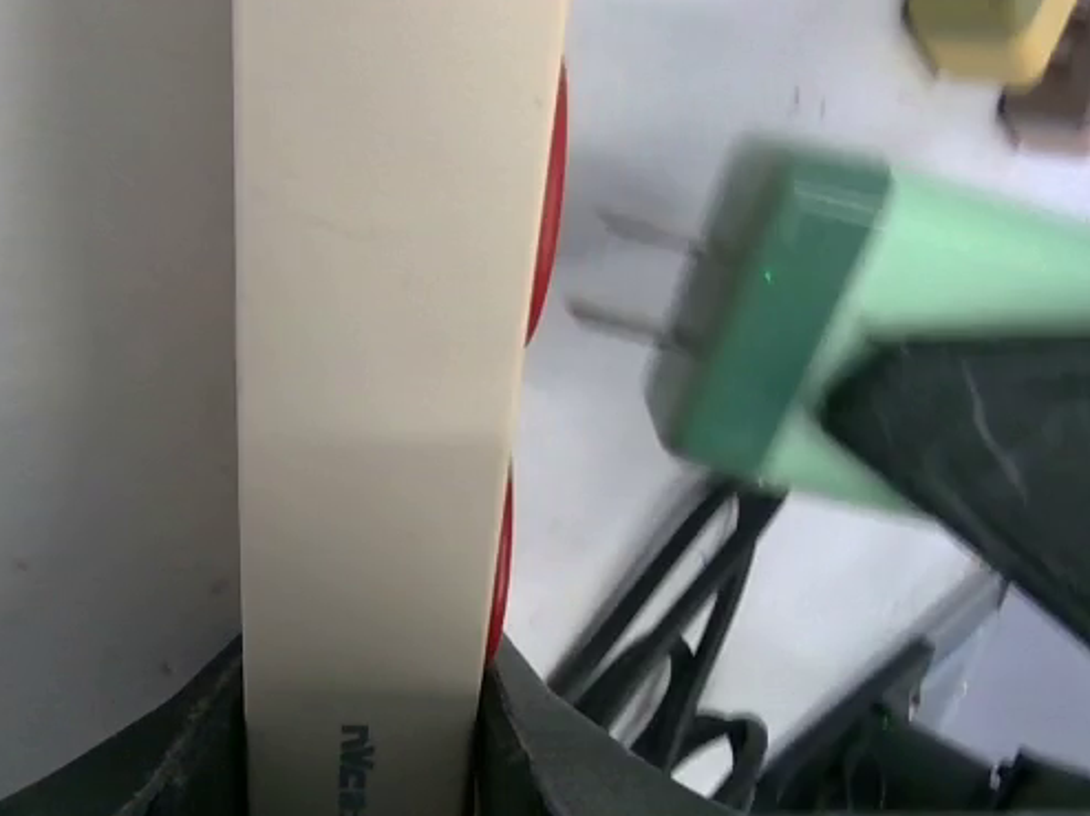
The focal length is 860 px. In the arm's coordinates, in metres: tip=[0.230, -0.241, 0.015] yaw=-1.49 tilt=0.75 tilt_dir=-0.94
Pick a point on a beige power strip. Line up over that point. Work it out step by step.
Beige power strip: at (393, 76)
Going straight down, the gripper lands at: (329, 596)
Gap right in the image: about -0.020 m (as if seen from straight overhead; perspective puts the point's pixel right of the landing spot)
Gap up in the image: about 0.088 m
Image right, in the arm's axes = (cos(yaw), sin(yaw)) = (cos(-1.49), sin(-1.49)) = (0.081, -0.997)
Image up, in the arm's axes = (-sin(yaw), cos(yaw)) = (0.997, 0.081)
Move = gap right * image right + gap up * image up = -0.020 * (0.081, -0.997) + 0.088 * (0.997, 0.081) = (0.086, 0.027) m
New position = tip + move = (0.230, -0.241) + (0.086, 0.027) = (0.316, -0.214) m
Length of the move = sqrt(0.086^2 + 0.027^2) = 0.090 m
Already lined up (within 0.02 m)? 0.090 >= 0.02, so no
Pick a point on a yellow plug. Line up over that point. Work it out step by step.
Yellow plug: at (987, 14)
Going straight down, the gripper lands at: (329, 596)
Gap right in the image: about 0.189 m
Gap up in the image: about 0.099 m
Image right, in the arm's axes = (cos(yaw), sin(yaw)) = (cos(-1.49), sin(-1.49)) = (0.081, -0.997)
Image up, in the arm's axes = (-sin(yaw), cos(yaw)) = (0.997, 0.081)
Move = gap right * image right + gap up * image up = 0.189 * (0.081, -0.997) + 0.099 * (0.997, 0.081) = (0.114, -0.180) m
New position = tip + move = (0.230, -0.241) + (0.114, -0.180) = (0.344, -0.421) m
Length of the move = sqrt(0.114^2 + (-0.180)^2) = 0.213 m
Already lined up (within 0.02 m)? 0.213 >= 0.02, so no
